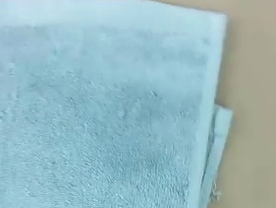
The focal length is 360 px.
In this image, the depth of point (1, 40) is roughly two hundred sixteen millimetres.
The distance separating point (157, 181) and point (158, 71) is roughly sixty-six millimetres.
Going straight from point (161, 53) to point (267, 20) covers sixty-eight millimetres.
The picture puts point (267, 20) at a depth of two hundred three millimetres.
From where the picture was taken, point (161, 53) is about two hundred nine millimetres away.
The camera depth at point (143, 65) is two hundred ten millimetres.
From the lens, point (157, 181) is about two hundred fourteen millimetres away.
